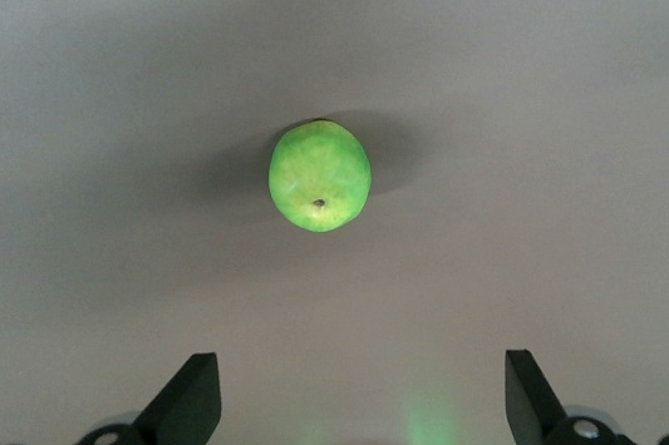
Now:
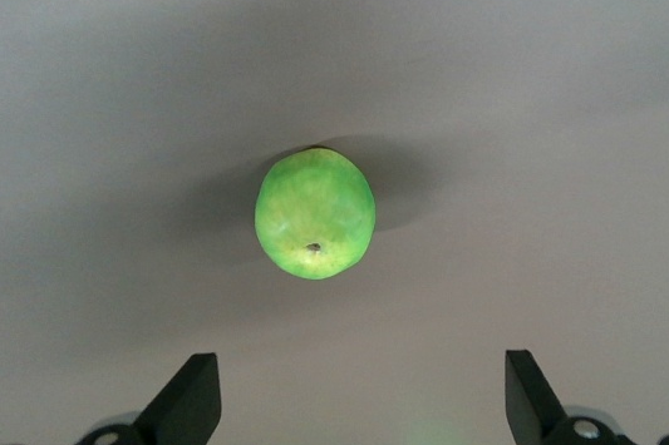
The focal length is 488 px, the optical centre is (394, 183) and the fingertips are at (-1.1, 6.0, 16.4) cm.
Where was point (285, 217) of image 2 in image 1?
[295, 176]
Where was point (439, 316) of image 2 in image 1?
[430, 272]
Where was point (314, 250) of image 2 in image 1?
[319, 205]
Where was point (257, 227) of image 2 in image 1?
[271, 185]
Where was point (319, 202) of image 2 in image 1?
[324, 163]
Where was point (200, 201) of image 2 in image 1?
[211, 167]
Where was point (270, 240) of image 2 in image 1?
[282, 196]
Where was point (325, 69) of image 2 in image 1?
[328, 52]
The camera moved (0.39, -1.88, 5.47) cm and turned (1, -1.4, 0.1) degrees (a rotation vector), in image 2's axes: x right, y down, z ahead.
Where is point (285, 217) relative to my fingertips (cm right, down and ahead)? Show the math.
Match in image 1: (295, 176)
Lens distortion: small
Without the rotation = (295, 176) rotated by (-1, 1.4, -0.1) degrees = (307, 185)
Parallax in y = 185 - 217 = -32 px
Pixels from centre = 185 - 183 = 2 px
Depth = (focal length · move down - pixels from centre · move ahead) / parallax = (488 · (-1.88) - 2 · 5.47) / (-32) = (-917.44 - 10.94) / (-32) = -928.38 / (-32) = 29.0 cm
Right of the camera = (x - centre x) · depth / focal length = (285 - 394) · 29.0 / 488 = -6.5 cm
Down from the camera = (y - centre y) · depth / focal length = (217 - 183) · 29.0 / 488 = 2.0 cm
Offset = (right, down, depth) - fingertips = (-6.5, 2.0, 29.0) - (-1.1, 6.0, 16.4) = (-5.4, -4.0, 12.6) cm
Between the fingers? no
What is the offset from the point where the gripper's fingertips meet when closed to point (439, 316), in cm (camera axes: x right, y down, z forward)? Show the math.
Match in image 1: (430, 272)
Lens distortion: small
Without the rotation = (430, 272) rotated by (-1, 1.4, -0.1) degrees = (442, 281)
Parallax in y = 281 - 316 = -35 px
Pixels from centre = 281 - 183 = 98 px
Depth = (focal length · move down - pixels from centre · move ahead) / parallax = (488 · (-1.88) - 98 · 5.47) / (-35) = (-917.44 - 536.06) / (-35) = -1453.5 / (-35) = 41.5 cm
Right of the camera = (x - centre x) · depth / focal length = (439 - 394) · 41.5 / 488 = 3.8 cm
Down from the camera = (y - centre y) · depth / focal length = (316 - 183) · 41.5 / 488 = 11.3 cm
Offset = (right, down, depth) - fingertips = (3.8, 11.3, 41.5) - (-1.1, 6.0, 16.4) = (4.9, 5.3, 25.1) cm
Between the fingers? no
